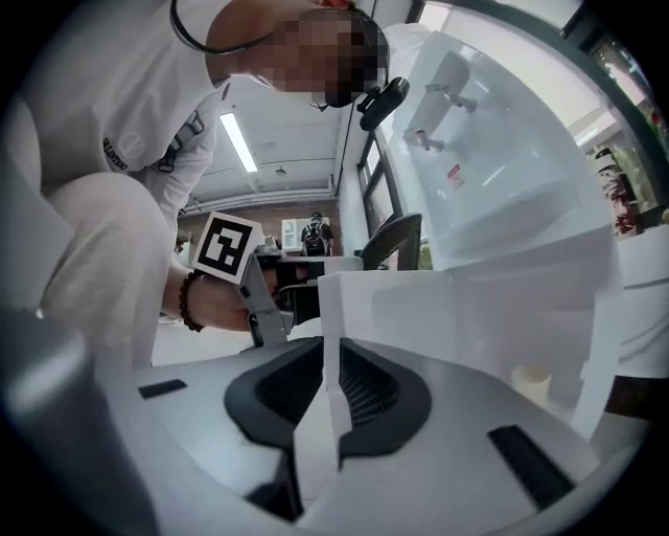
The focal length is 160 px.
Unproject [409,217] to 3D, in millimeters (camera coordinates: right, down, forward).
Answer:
(267, -163, 521)

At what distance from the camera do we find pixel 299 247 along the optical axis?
3188 mm

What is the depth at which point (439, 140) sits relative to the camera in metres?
0.243

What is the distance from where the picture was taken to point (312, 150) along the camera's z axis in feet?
8.252

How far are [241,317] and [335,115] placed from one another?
2832 millimetres

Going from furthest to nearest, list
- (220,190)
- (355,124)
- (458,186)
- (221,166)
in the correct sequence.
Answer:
(220,190) > (221,166) > (355,124) > (458,186)

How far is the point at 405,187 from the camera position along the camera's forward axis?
1451mm

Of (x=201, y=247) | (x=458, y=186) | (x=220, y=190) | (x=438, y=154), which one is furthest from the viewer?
(x=220, y=190)

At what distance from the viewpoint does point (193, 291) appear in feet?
0.466

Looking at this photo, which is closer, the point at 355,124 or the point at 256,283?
the point at 256,283

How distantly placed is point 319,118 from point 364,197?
1.443 metres

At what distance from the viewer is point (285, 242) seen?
3.194 metres

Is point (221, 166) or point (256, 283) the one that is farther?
point (221, 166)

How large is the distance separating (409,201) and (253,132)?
100.53 inches

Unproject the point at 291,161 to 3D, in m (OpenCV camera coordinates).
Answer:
(-0.846, -1.984, 2.734)

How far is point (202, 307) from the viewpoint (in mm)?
145

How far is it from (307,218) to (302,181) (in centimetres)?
88.0

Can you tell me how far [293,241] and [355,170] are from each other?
1856mm

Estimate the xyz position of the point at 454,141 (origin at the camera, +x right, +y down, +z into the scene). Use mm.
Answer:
(226, -228, 210)

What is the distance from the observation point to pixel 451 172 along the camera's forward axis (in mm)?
239

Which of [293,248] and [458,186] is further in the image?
[293,248]

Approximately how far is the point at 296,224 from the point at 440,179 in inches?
127.09

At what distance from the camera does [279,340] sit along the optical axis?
15.6 centimetres
